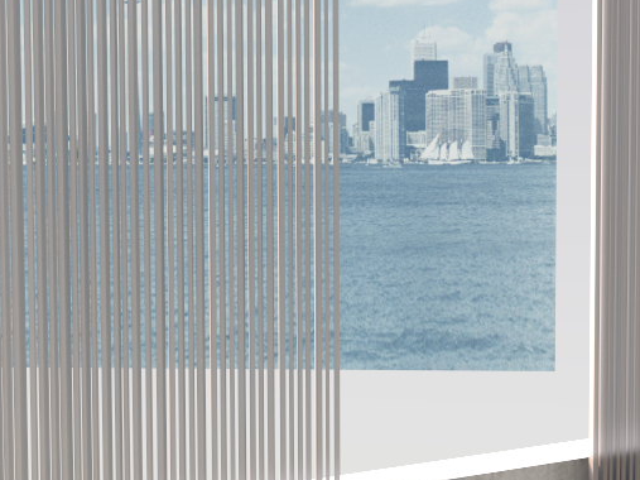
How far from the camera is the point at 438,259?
1279 inches

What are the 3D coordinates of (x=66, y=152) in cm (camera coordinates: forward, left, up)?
(277, 64, 22)

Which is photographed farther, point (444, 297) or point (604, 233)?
point (444, 297)

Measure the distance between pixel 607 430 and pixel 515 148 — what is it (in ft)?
95.5

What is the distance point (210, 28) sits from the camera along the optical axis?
2.90 m

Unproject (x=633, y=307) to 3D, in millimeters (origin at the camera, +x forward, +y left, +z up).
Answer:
(3686, -1004, -216)

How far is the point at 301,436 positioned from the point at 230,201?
687 mm

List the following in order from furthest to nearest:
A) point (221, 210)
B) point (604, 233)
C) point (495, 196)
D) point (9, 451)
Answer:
point (495, 196), point (604, 233), point (221, 210), point (9, 451)

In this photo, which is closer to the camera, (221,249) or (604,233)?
(221,249)

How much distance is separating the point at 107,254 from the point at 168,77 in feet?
1.58

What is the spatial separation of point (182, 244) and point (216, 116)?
29641 millimetres

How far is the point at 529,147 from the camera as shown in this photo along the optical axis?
3220cm

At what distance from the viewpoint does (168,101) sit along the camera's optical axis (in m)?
2.86

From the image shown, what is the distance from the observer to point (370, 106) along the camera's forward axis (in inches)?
1267

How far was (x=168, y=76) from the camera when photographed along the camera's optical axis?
2855mm

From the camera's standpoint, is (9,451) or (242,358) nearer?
(9,451)

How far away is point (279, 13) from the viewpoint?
3003 mm

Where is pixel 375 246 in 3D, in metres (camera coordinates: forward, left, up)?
(32.46, -1.58, -0.20)

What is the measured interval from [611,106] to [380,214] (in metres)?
28.8

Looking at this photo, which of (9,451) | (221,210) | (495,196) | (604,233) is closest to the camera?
(9,451)

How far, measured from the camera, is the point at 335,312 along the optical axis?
10.3 feet

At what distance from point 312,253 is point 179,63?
2964cm

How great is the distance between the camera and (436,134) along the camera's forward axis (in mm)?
32192
